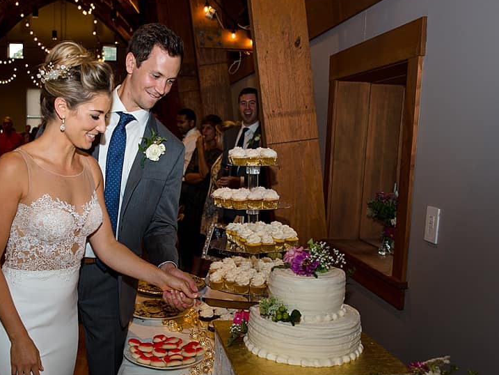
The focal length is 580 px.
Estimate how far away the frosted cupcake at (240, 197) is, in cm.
298.8
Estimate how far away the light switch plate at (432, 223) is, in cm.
250.2
